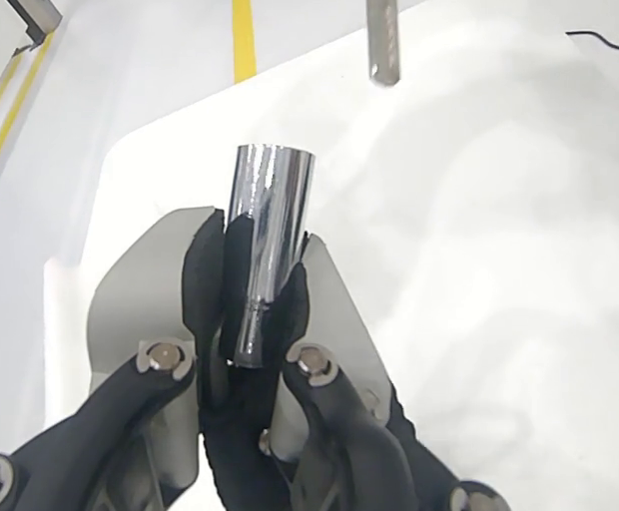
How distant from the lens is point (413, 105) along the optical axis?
21.18 inches

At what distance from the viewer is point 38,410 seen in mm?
1265

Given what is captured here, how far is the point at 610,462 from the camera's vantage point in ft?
1.01

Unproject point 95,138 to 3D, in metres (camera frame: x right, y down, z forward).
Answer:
(-0.994, -0.553, 2.096)

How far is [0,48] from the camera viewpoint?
9.631 ft

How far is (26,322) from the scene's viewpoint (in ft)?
4.96

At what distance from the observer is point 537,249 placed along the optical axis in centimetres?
40.0

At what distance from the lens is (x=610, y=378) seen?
0.34m

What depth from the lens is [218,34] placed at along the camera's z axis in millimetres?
2204

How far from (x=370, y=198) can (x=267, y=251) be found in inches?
15.14

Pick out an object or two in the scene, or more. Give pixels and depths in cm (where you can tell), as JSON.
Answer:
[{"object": "lock", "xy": [270, 241], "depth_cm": 11.0}, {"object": "silver key blade", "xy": [382, 23]}]

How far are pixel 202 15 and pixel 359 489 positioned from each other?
8.957ft

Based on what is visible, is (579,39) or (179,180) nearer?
(179,180)

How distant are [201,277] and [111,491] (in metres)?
0.04

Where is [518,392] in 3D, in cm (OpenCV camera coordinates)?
(13.7, 9.1, 34.6)

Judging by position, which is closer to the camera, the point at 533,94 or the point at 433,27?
the point at 533,94

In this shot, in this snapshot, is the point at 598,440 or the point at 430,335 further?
the point at 430,335

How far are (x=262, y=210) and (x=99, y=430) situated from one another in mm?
60
